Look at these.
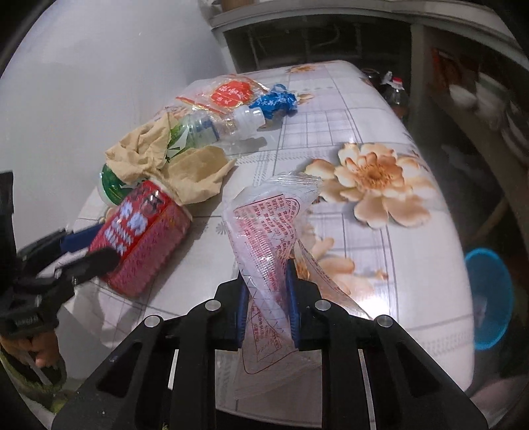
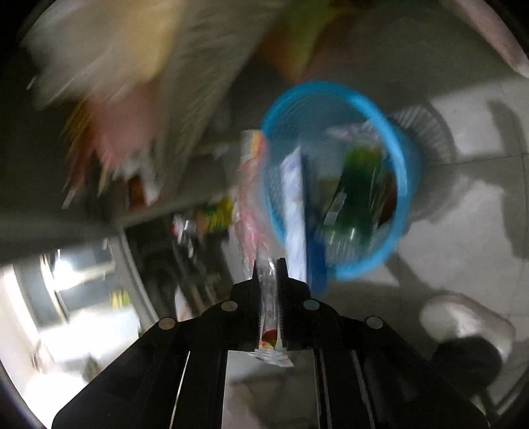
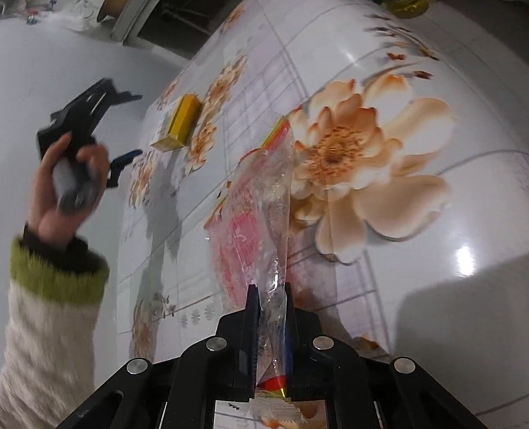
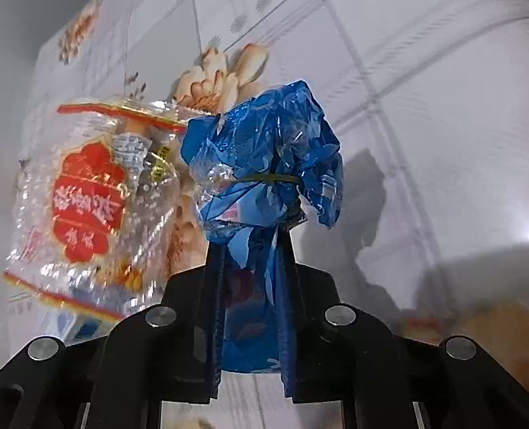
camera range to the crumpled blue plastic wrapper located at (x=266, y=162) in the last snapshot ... 10.3 cm
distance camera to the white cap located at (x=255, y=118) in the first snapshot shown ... 20.7 cm
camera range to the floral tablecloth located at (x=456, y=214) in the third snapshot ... 8.1 cm
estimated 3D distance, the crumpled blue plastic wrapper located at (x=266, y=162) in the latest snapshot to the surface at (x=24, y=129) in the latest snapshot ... 56.9 cm
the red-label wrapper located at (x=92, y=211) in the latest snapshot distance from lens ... 23.0 cm
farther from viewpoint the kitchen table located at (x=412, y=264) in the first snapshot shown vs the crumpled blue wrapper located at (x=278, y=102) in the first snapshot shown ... the crumpled blue wrapper
